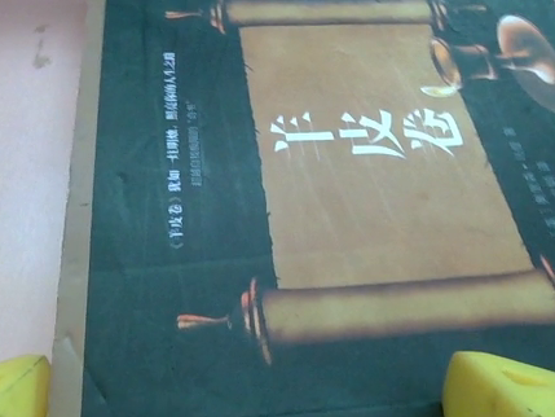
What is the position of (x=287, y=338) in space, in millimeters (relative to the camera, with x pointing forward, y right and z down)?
(103, 2, 26)

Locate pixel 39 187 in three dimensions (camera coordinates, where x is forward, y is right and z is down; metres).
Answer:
(0.133, -0.064, -0.006)

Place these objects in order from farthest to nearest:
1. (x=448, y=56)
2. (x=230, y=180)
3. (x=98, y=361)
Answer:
(x=448, y=56), (x=230, y=180), (x=98, y=361)

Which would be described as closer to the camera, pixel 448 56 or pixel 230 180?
pixel 230 180

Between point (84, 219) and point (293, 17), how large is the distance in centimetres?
8.7

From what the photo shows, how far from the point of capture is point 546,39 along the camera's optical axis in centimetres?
15.8

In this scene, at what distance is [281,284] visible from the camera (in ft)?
0.359

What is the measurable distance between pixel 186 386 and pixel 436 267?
0.195 ft

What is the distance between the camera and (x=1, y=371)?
8.1 centimetres

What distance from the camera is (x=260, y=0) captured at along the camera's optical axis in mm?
155

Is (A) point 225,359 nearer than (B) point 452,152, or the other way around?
(A) point 225,359

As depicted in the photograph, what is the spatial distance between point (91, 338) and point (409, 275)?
0.223 feet

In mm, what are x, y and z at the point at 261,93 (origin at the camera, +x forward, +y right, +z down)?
(137, -4, -31)

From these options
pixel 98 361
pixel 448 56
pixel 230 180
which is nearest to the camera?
pixel 98 361

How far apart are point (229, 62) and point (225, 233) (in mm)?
54

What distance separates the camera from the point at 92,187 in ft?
0.380

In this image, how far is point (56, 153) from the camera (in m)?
0.138

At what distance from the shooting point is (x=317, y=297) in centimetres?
10.9

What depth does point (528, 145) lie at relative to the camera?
137mm

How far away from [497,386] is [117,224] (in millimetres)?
80

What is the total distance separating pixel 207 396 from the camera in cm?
9.5

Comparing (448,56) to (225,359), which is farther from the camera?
(448,56)

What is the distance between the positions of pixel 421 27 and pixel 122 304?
11.8cm
